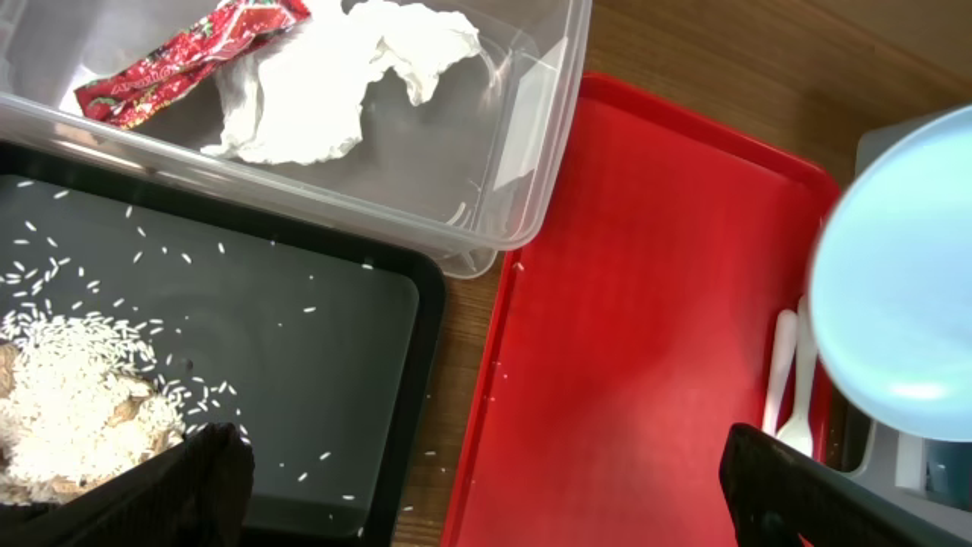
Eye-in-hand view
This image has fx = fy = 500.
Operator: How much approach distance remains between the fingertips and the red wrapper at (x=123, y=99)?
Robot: ~208 millimeters
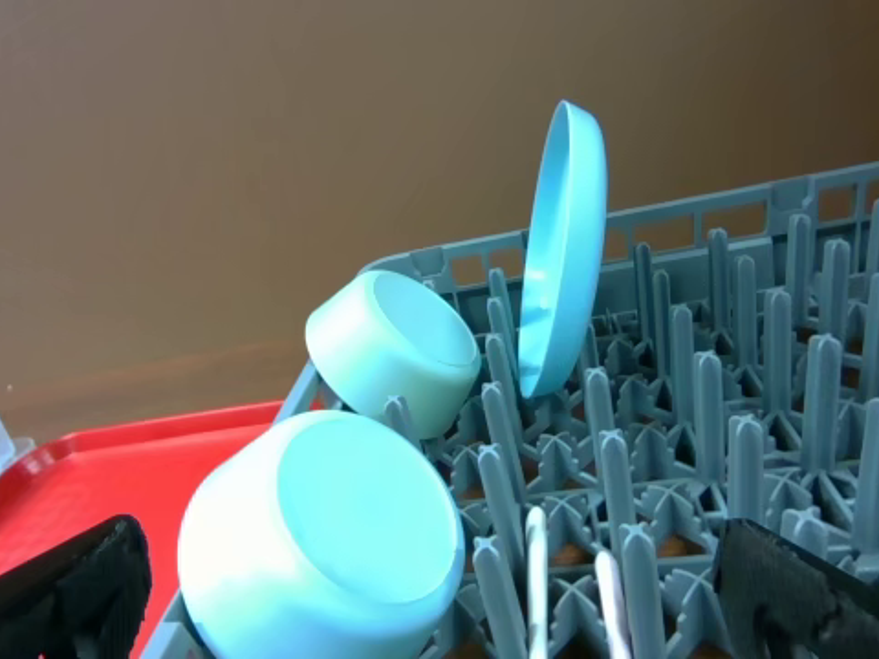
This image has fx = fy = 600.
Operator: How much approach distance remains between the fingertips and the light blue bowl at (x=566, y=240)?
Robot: ~209 millimeters
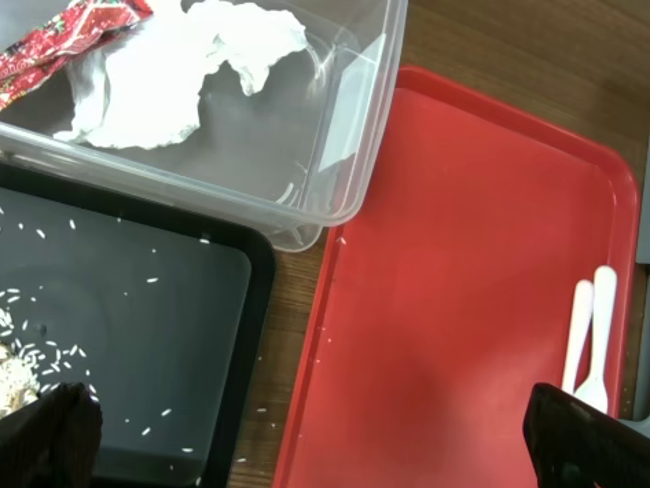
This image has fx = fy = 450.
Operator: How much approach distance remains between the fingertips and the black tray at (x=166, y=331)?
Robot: ~176 millimeters
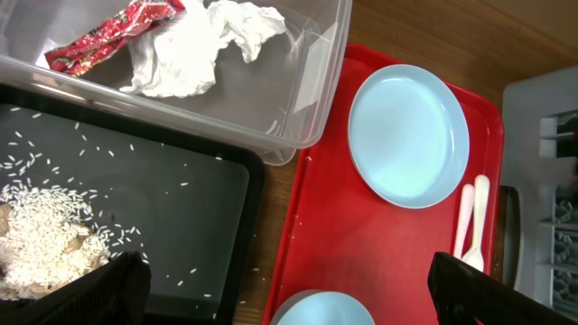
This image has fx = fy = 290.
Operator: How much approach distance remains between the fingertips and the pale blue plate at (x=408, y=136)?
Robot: ~296 millimeters
